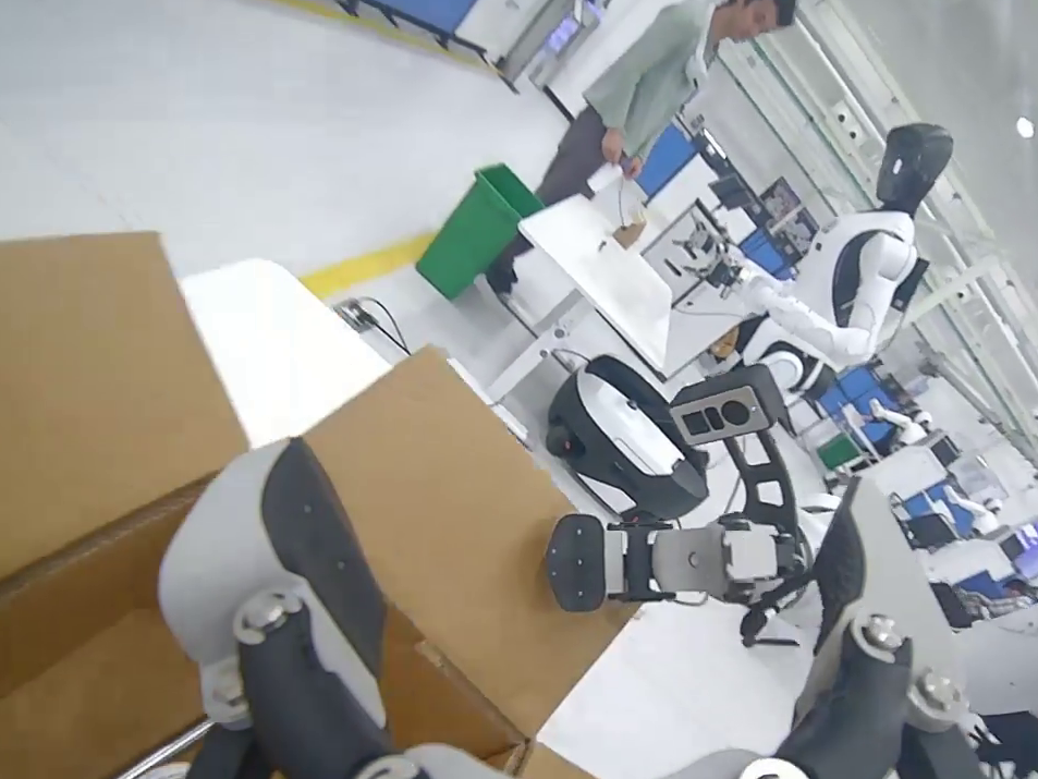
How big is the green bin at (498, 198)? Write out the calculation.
Actual size ≈ 53.5 cm
Edge pixels: (426, 279), (518, 179)
Size in the image = sqrt((518 - 426)^2 + (279 - 179)^2) = 136 px
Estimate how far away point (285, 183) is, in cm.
178.2
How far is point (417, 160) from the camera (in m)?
2.670
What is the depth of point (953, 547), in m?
4.294
